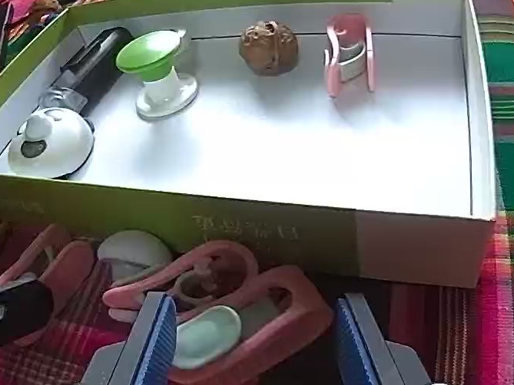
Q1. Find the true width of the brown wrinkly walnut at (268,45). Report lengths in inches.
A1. 1.1 in

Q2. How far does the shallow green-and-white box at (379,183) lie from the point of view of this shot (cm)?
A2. 17.1 cm

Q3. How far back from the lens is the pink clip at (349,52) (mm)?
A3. 208 mm

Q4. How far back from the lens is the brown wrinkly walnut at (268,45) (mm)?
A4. 213 mm

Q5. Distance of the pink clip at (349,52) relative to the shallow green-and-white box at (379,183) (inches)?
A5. 2.8 in

